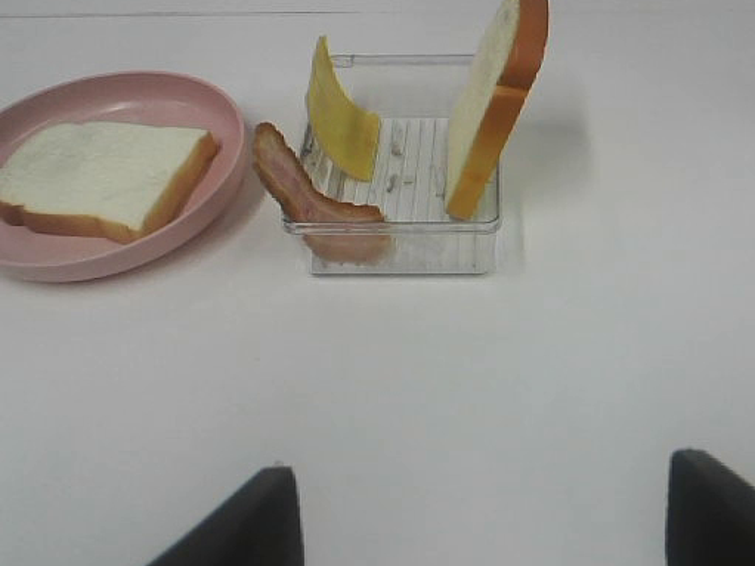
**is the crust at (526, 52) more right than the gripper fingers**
Yes

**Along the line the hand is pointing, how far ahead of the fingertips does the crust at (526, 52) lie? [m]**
Approximately 0.319m

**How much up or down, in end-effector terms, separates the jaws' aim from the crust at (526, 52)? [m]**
0.063m up

